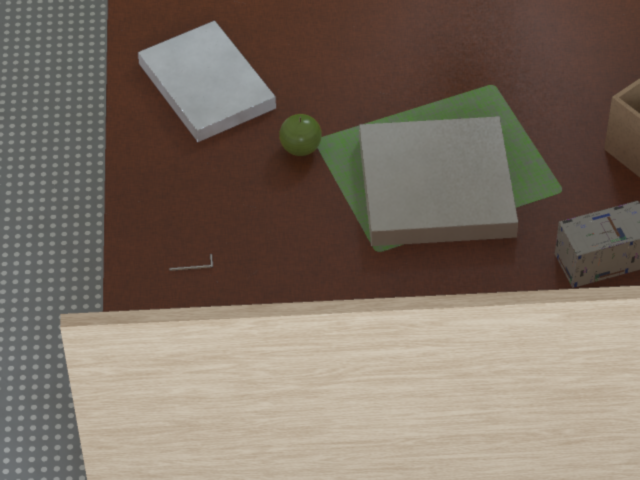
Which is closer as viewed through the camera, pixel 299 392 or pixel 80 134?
pixel 299 392

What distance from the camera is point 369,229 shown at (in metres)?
3.100

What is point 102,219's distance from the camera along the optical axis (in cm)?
397.3

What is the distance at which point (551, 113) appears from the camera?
3.256 metres

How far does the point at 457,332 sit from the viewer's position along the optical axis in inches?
99.35

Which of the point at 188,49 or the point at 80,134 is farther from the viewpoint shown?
the point at 80,134

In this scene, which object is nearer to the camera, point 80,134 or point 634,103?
point 634,103

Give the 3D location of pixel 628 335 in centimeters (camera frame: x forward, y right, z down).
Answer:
(254.9, 39.0, 12.1)

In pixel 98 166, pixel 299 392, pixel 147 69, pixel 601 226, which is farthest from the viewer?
pixel 98 166

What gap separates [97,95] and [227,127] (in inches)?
39.71

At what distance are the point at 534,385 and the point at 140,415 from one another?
1.685ft

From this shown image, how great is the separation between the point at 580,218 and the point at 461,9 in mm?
554

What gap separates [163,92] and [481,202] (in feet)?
1.857

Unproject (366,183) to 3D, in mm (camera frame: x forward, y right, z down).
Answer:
(3115, 72, -87)

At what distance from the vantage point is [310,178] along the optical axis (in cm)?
317.2

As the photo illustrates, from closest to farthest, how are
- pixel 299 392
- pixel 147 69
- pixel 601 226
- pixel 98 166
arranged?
pixel 299 392
pixel 601 226
pixel 147 69
pixel 98 166

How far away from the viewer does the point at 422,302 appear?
8.167 ft

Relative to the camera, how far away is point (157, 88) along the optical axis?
329.8cm

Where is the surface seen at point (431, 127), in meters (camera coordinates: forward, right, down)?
(3.189, 0.176, -0.178)

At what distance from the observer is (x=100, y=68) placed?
423.6 centimetres

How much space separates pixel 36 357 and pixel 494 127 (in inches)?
41.88

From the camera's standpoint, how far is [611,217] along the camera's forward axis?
9.893 ft

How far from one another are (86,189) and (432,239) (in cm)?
114.3
